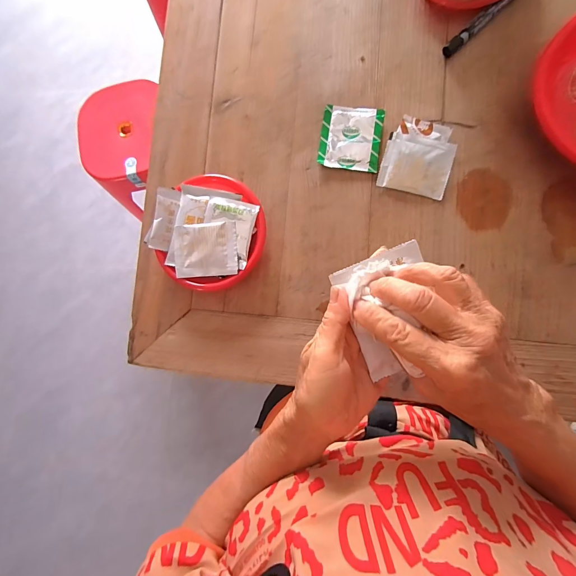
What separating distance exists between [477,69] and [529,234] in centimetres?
20.6

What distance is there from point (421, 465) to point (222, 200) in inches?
13.46

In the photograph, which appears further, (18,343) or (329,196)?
(18,343)

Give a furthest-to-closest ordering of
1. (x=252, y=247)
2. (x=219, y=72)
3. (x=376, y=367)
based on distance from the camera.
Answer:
(x=219, y=72) → (x=252, y=247) → (x=376, y=367)

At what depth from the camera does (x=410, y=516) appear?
222 mm

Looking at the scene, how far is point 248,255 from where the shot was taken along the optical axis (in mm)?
394

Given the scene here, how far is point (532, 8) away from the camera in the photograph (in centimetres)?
38.2

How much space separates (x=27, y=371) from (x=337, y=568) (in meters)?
1.715

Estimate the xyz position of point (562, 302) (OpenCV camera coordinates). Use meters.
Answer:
(0.299, 0.016, 0.349)

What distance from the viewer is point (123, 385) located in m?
1.283

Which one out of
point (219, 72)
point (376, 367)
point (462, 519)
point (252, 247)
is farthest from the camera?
point (219, 72)

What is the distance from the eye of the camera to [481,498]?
8.82 inches

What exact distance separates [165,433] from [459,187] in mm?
1353

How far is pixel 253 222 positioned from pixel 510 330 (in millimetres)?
316

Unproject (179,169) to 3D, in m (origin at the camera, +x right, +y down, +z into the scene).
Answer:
(-0.148, -0.161, 0.435)

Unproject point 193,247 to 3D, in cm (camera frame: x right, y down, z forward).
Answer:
(-11.7, -4.9, 39.6)

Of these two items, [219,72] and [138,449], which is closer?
[219,72]

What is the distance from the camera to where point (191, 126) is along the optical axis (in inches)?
17.16

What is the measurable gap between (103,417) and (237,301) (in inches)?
47.92

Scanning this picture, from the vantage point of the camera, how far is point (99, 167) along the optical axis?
89.5cm

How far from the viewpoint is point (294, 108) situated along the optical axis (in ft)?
1.366

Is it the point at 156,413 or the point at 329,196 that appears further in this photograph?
the point at 156,413

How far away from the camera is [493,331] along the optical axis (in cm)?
20.3
